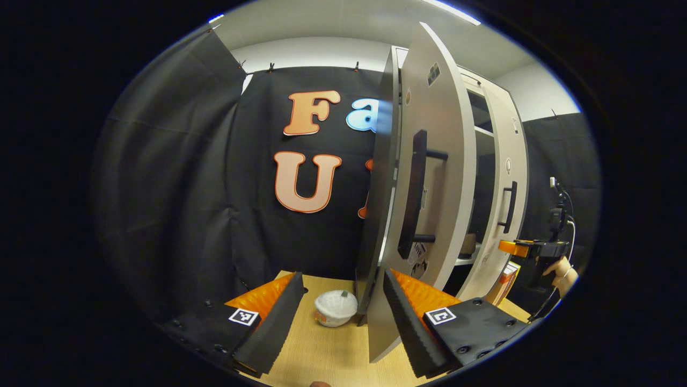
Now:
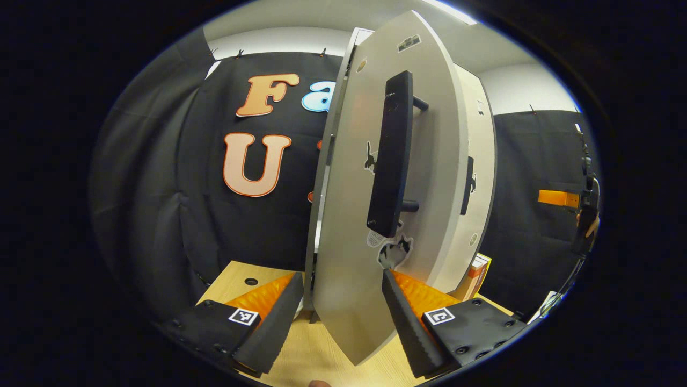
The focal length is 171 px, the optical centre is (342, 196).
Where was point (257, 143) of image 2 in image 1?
[308, 162]
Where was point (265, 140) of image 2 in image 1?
[316, 159]
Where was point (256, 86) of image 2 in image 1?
[299, 103]
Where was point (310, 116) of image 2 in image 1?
[356, 135]
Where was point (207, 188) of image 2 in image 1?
[258, 204]
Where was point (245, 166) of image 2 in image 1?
[297, 184]
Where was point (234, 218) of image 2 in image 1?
[286, 232]
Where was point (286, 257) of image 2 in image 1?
[338, 268]
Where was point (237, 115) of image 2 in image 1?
[285, 134]
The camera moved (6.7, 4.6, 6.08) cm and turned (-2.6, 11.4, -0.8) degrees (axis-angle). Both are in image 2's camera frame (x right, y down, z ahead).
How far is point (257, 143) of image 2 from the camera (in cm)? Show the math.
In image 1: (308, 162)
Lens distortion: too large to triangulate
Estimated depth: about 64.8 cm
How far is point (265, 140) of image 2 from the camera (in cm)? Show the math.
In image 1: (316, 159)
Lens distortion: too large to triangulate
Estimated depth: about 64.9 cm
